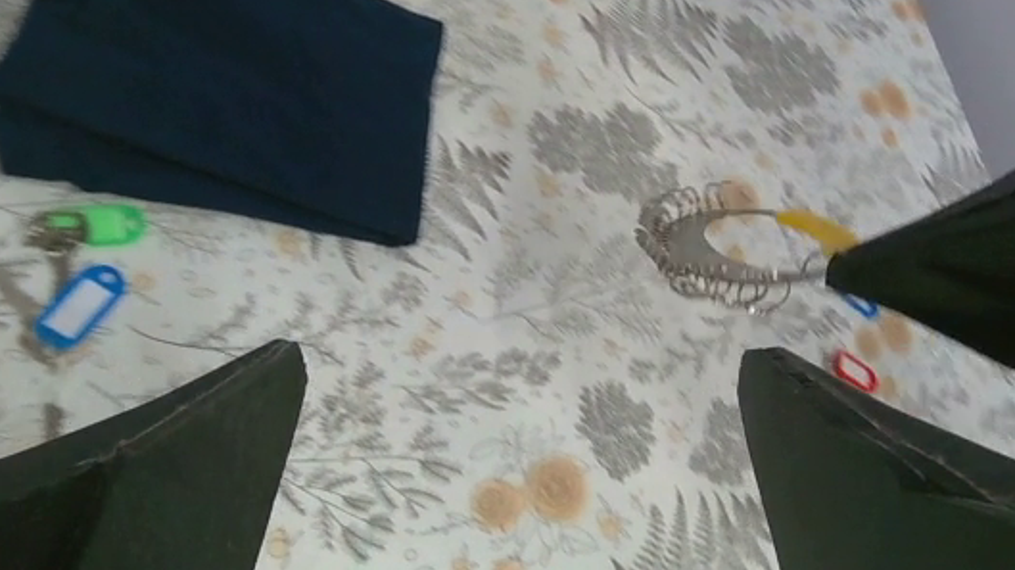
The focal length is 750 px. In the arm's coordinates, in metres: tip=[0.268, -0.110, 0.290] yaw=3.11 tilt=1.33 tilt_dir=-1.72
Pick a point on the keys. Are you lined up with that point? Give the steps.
Keys: pixel (79, 306)
Spot straight below the gripper: (279, 506)
Error right in the picture ≈ -0.109 m
Error up in the picture ≈ 0.087 m
Picture right, in the arm's axes = (cos(yaw), sin(yaw)) = (cos(3.11), sin(3.11)) = (-1.000, 0.032)
Picture up, in the arm's axes = (-sin(yaw), cos(yaw)) = (-0.032, -1.000)
Move = error right · picture right + error up · picture up = -0.109 · (-1.000, 0.032) + 0.087 · (-0.032, -1.000) = (0.106, -0.090) m
New position = tip + move = (0.268, -0.110) + (0.106, -0.090) = (0.374, -0.200) m
Distance to move = √(0.106² + (-0.090)²) = 0.139 m
Lined up (within 0.02 m)? 0.139 ≥ 0.02, so no
